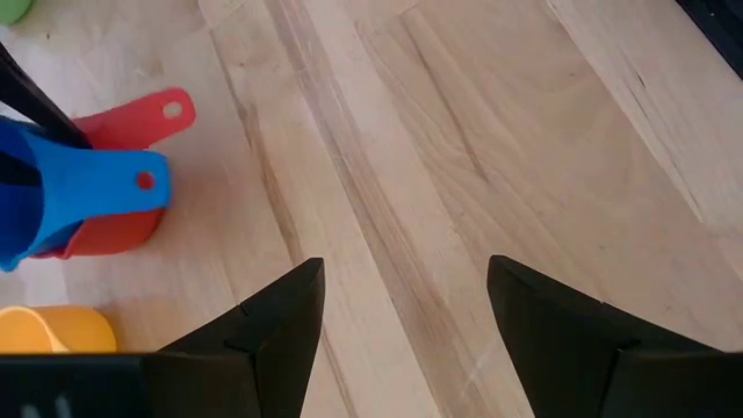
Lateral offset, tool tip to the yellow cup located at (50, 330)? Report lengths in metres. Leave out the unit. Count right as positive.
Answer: -0.200
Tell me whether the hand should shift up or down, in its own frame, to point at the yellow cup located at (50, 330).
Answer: down
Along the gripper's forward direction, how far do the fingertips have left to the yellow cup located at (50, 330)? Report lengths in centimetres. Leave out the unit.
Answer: 8.3
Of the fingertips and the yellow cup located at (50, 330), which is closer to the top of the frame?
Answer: the fingertips
